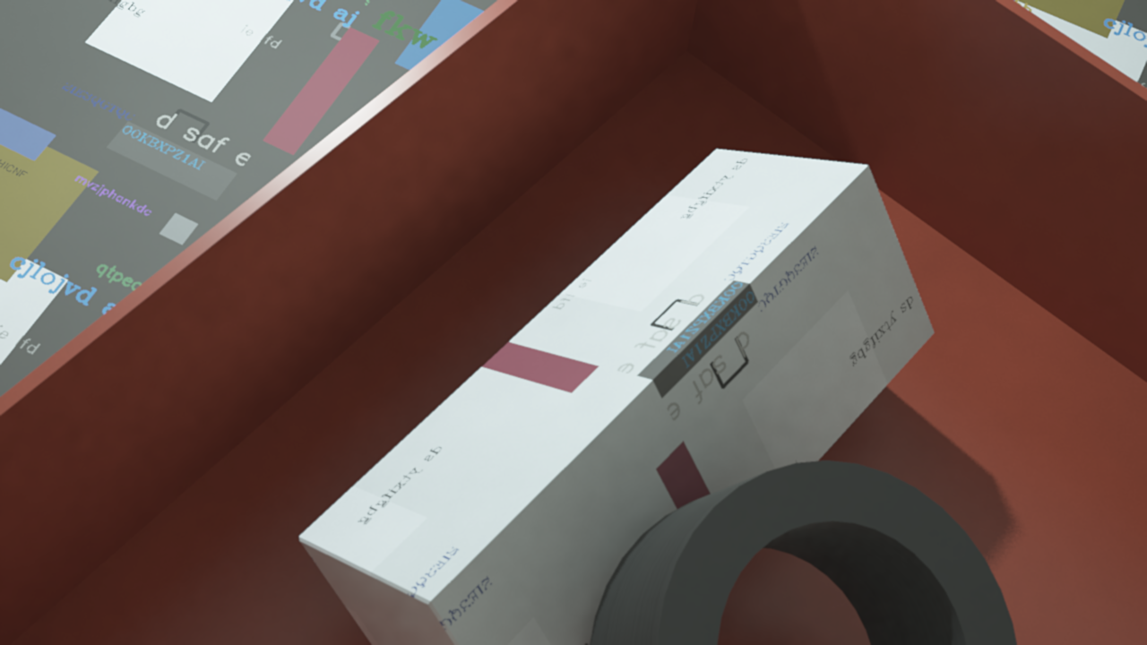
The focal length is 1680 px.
What depth would a depth sensor at the camera report for point x=530, y=386?
502mm.

How far is point x=357, y=44 from where the picture was taken?
655mm.

Between point x=428, y=346 and the box near x=631, y=405, which is further from where the shot was taken?
Point x=428, y=346.

Please give distance of point x=428, y=346 from the box near x=631, y=405.
132mm.

Estimate how far from the lens point x=805, y=148 is.
642mm.

So which is further, point x=726, y=632 or point x=52, y=367?
Point x=726, y=632.

